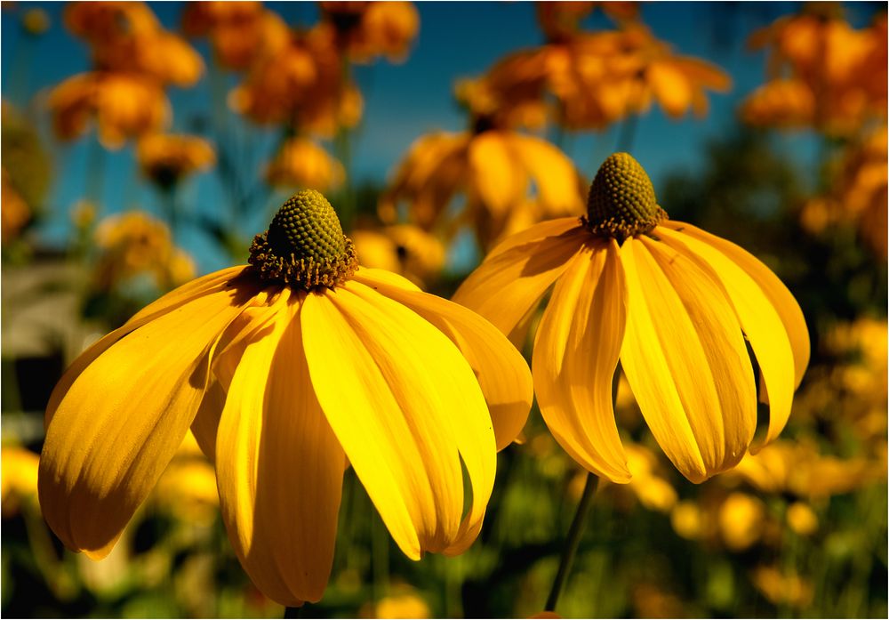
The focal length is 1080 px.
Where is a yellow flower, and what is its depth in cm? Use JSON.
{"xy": [288, 407], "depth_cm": 18.9}
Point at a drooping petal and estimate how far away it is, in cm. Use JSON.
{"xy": [280, 463], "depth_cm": 18.3}
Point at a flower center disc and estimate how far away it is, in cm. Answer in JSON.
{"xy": [304, 245], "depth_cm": 20.9}
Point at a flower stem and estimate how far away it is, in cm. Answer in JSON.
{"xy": [572, 541], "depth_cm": 19.3}
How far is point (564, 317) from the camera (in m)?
0.209
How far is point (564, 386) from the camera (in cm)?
20.1
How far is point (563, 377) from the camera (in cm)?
20.1
